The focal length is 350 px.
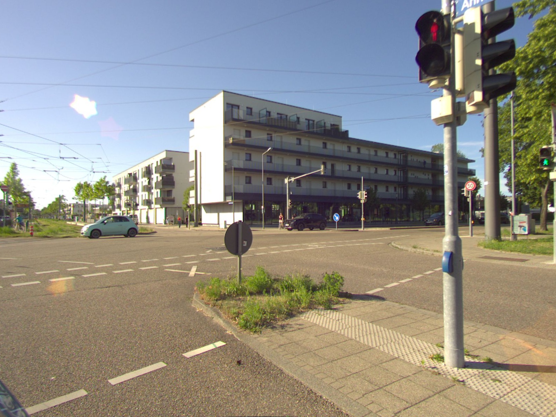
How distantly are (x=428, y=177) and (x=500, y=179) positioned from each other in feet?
184

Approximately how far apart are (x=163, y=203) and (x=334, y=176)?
3104cm

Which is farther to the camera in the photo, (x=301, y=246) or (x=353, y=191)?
(x=353, y=191)

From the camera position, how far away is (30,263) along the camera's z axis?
31.6ft

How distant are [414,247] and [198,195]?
37.6m

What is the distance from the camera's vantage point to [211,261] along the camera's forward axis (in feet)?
33.2

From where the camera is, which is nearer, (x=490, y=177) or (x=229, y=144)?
(x=490, y=177)

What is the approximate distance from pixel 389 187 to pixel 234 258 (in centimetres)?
5418

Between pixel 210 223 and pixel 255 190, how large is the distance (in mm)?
9435

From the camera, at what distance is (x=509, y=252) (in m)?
11.7

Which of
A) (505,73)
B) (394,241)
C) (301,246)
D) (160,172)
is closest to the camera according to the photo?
(505,73)

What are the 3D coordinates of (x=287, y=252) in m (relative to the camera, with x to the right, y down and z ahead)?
(0.34, 1.51, 12.40)

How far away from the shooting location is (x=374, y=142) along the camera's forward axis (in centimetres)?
5524

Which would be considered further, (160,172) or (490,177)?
(160,172)

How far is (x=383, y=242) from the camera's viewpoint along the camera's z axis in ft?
60.1

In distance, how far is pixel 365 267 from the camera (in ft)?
29.3

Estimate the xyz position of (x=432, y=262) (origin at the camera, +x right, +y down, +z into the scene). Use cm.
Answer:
(420, 144, 962)

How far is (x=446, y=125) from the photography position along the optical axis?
3084mm

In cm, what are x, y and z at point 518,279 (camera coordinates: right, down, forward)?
(478, 137, 711)

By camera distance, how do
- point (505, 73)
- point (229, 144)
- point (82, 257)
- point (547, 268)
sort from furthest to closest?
point (229, 144)
point (82, 257)
point (547, 268)
point (505, 73)

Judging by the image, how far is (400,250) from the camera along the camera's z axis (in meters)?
13.2

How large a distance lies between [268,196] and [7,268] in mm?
35065

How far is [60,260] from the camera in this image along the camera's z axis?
410 inches
